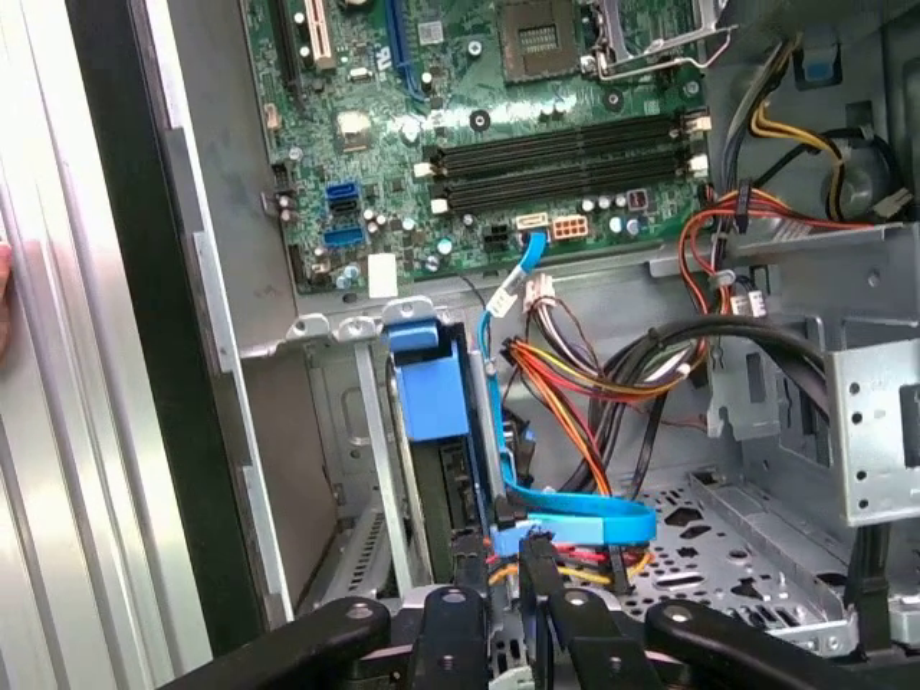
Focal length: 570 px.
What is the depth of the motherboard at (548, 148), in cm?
32.5
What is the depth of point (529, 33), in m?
0.324
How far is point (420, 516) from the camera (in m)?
0.210
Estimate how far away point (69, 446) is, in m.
0.366
